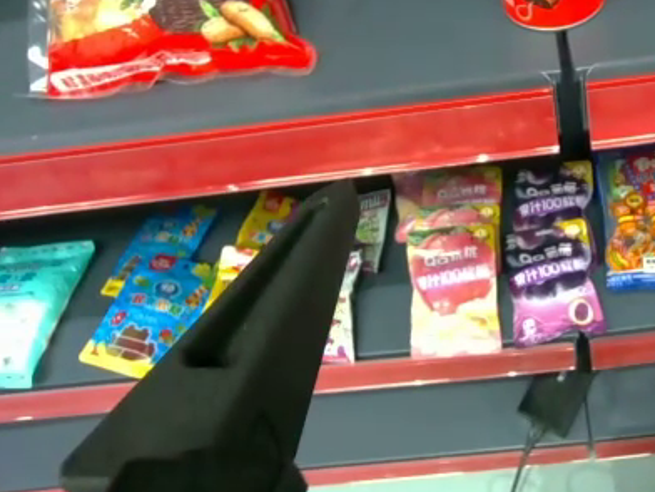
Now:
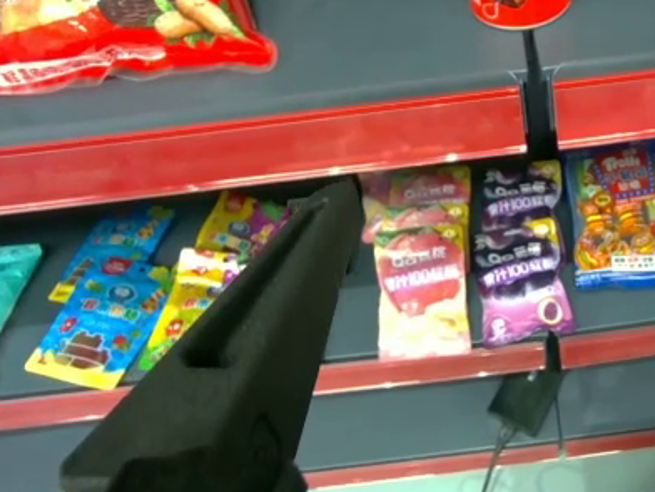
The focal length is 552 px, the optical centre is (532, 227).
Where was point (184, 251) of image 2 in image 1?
[225, 249]
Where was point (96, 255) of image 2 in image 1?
[144, 252]
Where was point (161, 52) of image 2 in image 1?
[207, 57]
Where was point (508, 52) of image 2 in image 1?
[542, 53]
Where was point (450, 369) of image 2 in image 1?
[480, 368]
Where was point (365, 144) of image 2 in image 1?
[397, 145]
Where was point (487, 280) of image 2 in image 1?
[517, 280]
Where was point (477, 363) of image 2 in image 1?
[506, 363]
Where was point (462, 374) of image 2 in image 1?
[492, 373]
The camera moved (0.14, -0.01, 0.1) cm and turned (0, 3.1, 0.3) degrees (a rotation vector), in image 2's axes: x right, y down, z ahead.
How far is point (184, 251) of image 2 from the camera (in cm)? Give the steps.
In image 1: (225, 249)
Lens distortion: small
Corrected for the turn = (225, 249) rotated by (0, -3.1, -0.3) degrees = (185, 251)
Shift in x = 185 - 184 = 1 px, too small to triangulate
Estimated depth ≈ 72.6 cm
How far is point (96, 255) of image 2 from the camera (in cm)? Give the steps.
In image 1: (144, 252)
Lens distortion: small
Corrected for the turn = (144, 252) rotated by (0, -3.1, -0.3) degrees = (98, 255)
Shift in x = 98 - 96 = 2 px, too small to triangulate
Estimated depth ≈ 73.9 cm
